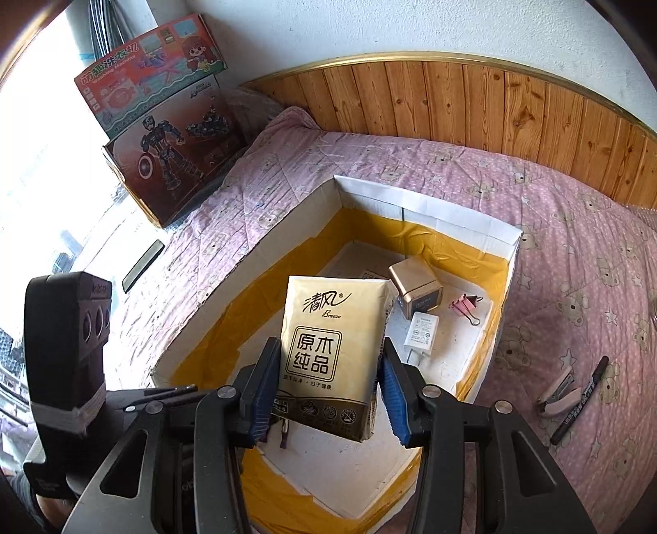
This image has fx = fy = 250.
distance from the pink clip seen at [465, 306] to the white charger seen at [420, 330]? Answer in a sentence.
They're about 5.9 centimetres apart.
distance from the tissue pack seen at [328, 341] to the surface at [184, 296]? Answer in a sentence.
They're about 41.5 centimetres apart.
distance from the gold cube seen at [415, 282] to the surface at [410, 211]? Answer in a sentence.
They're about 7.6 centimetres apart.
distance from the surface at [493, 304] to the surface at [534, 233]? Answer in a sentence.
They're about 18.1 centimetres apart.
